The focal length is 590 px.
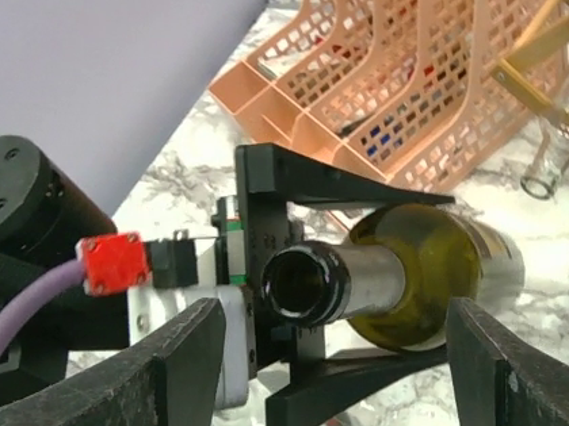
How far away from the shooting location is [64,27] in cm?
82.3

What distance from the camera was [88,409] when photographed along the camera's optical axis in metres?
0.084

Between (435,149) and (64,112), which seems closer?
(435,149)

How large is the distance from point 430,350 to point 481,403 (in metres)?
0.190

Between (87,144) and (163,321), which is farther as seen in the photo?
(87,144)

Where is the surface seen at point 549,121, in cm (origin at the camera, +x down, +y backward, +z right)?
(-7.8, -47.7, 22.4)

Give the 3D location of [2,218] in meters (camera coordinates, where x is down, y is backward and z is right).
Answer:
(0.002, -0.239, -0.107)

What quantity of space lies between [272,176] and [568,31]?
31.1 cm

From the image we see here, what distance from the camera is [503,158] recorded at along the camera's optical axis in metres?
0.652

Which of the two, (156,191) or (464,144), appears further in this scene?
(156,191)

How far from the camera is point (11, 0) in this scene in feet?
2.515

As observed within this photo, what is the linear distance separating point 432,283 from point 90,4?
73.9 centimetres

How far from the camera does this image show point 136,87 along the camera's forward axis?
3.033ft

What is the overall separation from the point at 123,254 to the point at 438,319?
144 millimetres

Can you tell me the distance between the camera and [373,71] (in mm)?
729

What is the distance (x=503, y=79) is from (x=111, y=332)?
0.396 meters

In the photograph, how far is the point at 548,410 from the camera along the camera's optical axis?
0.239 ft

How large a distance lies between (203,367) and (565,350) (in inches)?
18.79

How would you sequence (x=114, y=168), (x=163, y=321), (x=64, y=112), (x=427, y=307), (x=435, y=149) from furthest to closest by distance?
(x=114, y=168)
(x=64, y=112)
(x=435, y=149)
(x=427, y=307)
(x=163, y=321)

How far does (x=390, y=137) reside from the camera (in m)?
0.682

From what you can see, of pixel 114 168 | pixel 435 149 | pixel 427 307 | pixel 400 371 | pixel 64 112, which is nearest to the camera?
pixel 427 307

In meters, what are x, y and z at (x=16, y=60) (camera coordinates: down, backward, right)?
(-0.191, -0.787, -0.331)

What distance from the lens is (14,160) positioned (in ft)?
0.844
